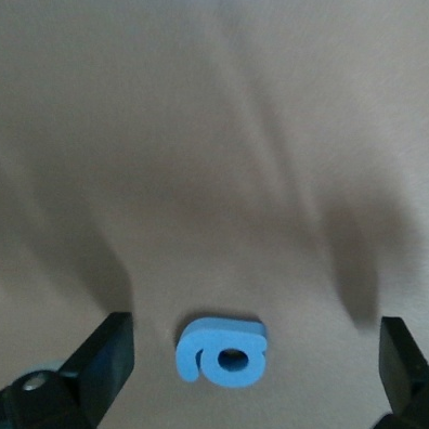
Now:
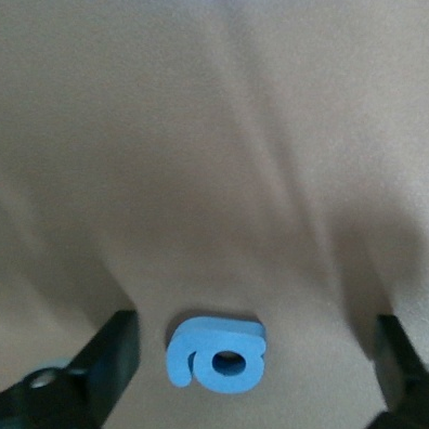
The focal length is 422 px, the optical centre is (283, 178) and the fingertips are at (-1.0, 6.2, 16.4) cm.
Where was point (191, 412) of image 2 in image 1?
[199, 405]
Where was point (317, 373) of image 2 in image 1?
[315, 368]
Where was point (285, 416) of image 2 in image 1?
[285, 408]
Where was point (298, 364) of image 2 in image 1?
[297, 360]
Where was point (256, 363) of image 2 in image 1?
[258, 360]
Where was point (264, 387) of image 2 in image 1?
[266, 382]
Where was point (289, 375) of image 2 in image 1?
[289, 370]
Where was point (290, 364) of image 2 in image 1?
[290, 360]
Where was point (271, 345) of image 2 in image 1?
[272, 342]
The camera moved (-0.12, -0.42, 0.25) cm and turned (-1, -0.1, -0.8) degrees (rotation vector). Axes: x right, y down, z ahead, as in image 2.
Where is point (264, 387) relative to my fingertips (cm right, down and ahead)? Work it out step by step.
In image 1: (266, 382)
Lens distortion: small
Without the rotation = (266, 382) rotated by (1, 0.1, 0.8) degrees = (264, 373)
Shift in y = 373 - 387 = -14 px
Pixels from centre = 373 - 178 = 195 px
Depth = (focal length * move down - pixels from centre * move ahead) / shift = (422 * (-0.42) - 195 * 0.25) / (-14) = (-177.24 - 48.75) / (-14) = -225.99 / (-14) = 16.1 cm
Right of the camera = (x - centre x) * depth / focal length = (264 - 283) * 16.1 / 422 = -0.7 cm
Down from the camera = (y - centre y) * depth / focal length = (387 - 178) * 16.1 / 422 = 8.0 cm
From the fingertips = (right, down, depth) - fingertips = (-0.7, 8.0, 16.1) - (-1.0, 6.2, 16.4) = (0.3, 1.8, -0.3) cm
Between the fingers? no
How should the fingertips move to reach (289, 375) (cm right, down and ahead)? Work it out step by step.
In image 1: (289, 370)
Lens distortion: small
Without the rotation = (289, 370) rotated by (1, 0.1, 0.8) degrees = (287, 361)
Shift in y = 361 - 375 = -14 px
Pixels from centre = 361 - 178 = 183 px
Depth = (focal length * move down - pixels from centre * move ahead) / shift = (422 * (-0.42) - 183 * 0.25) / (-14) = (-177.24 - 45.75) / (-14) = -222.99 / (-14) = 15.9 cm
Right of the camera = (x - centre x) * depth / focal length = (289 - 283) * 15.9 / 422 = 0.2 cm
Down from the camera = (y - centre y) * depth / focal length = (375 - 178) * 15.9 / 422 = 7.4 cm
From the fingertips = (right, down, depth) - fingertips = (0.2, 7.4, 15.9) - (-1.0, 6.2, 16.4) = (1.2, 1.2, -0.5) cm
Between the fingers? maybe
